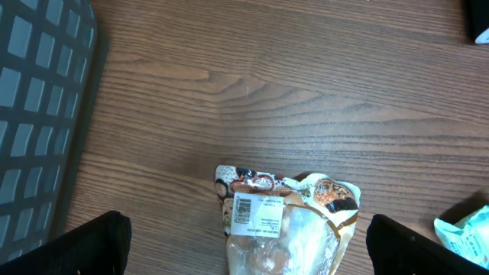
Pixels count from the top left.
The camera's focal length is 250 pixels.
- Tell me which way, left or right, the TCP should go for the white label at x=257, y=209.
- right
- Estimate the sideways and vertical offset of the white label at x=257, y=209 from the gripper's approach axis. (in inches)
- right 0.5 inches; down 3.8 inches
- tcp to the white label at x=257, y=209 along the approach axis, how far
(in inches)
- 4.5 inches
